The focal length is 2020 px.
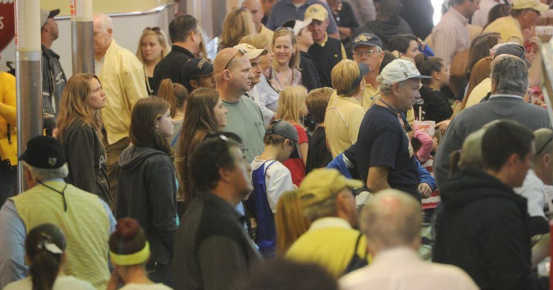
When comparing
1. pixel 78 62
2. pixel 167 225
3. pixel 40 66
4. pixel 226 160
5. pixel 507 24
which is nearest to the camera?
pixel 226 160

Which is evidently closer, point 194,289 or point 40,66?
point 194,289

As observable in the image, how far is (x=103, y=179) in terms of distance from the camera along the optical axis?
13.3 m

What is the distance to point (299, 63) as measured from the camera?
2038 cm

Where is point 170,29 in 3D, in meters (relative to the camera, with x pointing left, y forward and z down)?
(0.94, 17.83, -1.02)

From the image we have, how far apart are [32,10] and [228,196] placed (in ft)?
17.4

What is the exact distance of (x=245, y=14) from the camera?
20446mm

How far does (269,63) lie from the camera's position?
18092mm

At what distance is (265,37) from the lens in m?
18.3

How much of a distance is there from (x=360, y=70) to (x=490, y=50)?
4.58ft

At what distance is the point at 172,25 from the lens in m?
17.7

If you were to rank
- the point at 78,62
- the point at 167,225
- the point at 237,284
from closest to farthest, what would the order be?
the point at 237,284 → the point at 167,225 → the point at 78,62

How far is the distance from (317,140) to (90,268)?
5.08 m

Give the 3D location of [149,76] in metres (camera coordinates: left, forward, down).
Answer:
(1.22, 19.44, -0.66)

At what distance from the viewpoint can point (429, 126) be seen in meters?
15.0

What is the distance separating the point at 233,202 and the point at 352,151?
15.2 ft

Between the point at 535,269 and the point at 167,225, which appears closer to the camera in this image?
the point at 535,269

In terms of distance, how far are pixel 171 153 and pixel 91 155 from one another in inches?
54.3

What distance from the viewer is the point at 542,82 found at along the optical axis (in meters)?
9.99

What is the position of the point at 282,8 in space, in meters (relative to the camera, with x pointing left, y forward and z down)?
(-0.07, 25.12, -1.70)

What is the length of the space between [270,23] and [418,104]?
823 cm

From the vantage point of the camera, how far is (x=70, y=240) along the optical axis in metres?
9.69

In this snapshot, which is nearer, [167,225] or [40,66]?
[167,225]
